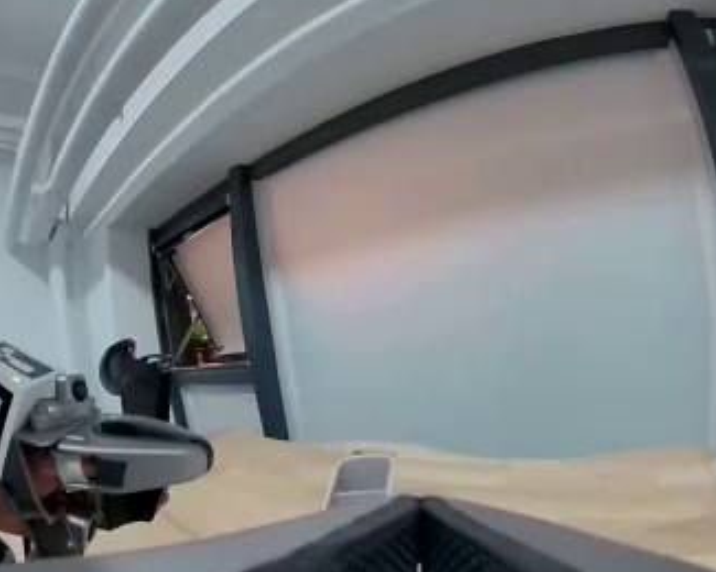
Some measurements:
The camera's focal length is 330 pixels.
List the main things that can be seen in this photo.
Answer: Frosted windows, dark frames, white pipes, wooden surface, grey mechanical device, small pale tray-like object
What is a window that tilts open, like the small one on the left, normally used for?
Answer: Letting in fresh air
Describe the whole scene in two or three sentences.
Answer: The camera looks across a light wooden surface toward a large frosted pane in a dark frame, with a smaller pane tilted open beside it. White pipes run along the upper left, and a grey and black mechanical device sits at the lower left. Dark angular parts fill the bottom edge, near a small pale tray-like object.
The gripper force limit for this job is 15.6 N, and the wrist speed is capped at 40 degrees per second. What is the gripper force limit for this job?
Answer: 15.6 N
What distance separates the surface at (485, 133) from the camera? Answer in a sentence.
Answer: From the viewpoint of this photo, the surface at (485, 133) is 0.950 m away.
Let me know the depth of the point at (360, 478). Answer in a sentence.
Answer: The point at (360, 478) appears at a camera distance of 0.481 m.
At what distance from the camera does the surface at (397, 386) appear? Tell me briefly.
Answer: The camera depth at the surface at (397, 386) is 1.123 m.
